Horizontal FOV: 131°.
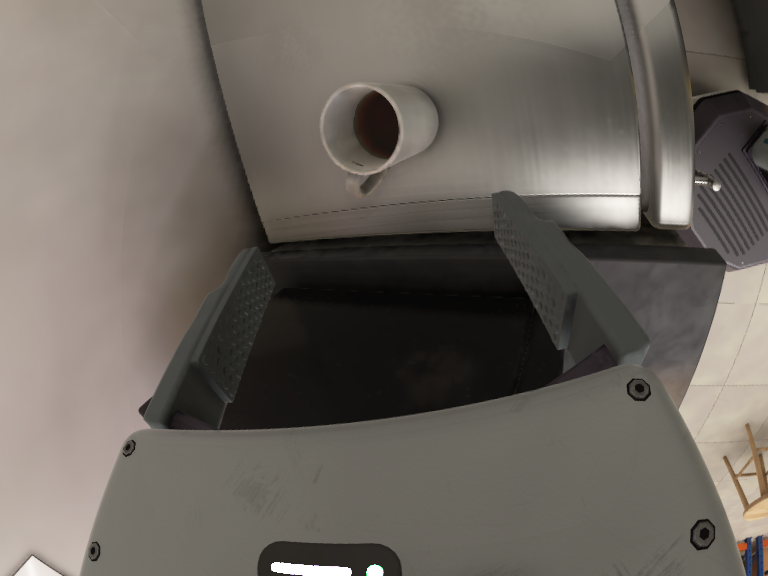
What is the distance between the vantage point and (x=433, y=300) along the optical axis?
328 millimetres

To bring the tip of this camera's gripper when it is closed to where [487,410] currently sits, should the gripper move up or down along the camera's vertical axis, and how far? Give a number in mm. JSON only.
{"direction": "down", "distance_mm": 39}

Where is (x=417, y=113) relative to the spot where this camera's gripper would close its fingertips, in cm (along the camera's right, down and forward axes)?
(3.2, -12.7, 11.2)

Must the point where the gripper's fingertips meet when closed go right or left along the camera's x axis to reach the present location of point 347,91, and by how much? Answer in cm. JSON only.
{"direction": "left", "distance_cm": 2.7}

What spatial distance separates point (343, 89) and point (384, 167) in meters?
0.075

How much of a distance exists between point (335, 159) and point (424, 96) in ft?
0.357

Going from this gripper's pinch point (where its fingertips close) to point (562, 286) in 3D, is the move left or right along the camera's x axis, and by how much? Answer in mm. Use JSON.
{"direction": "right", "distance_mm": 50}

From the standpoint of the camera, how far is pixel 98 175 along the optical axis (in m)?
0.289

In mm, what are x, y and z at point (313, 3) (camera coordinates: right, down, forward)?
(-82, -330, 284)

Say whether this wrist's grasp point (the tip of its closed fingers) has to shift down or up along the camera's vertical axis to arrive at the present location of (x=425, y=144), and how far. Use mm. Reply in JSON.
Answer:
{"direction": "up", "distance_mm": 118}

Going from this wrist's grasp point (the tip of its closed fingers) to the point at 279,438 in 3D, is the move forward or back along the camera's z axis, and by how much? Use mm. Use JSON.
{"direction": "back", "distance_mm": 96}

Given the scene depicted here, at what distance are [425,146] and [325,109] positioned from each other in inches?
4.20

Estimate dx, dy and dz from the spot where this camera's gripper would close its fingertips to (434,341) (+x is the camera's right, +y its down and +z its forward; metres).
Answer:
(0.045, 0.065, 0.125)

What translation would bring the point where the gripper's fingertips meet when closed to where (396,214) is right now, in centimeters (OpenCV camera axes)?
(1.9, -6.5, 24.3)

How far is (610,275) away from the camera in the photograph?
254 mm

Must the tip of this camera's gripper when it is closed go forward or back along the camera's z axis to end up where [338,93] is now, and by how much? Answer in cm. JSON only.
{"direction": "forward", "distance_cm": 9.7}

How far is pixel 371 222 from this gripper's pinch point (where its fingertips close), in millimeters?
272

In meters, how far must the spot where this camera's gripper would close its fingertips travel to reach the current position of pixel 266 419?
0.169

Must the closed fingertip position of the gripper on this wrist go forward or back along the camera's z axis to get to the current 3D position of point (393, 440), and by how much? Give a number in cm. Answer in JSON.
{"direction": "back", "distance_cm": 10.0}

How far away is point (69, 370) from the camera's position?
26.4 cm
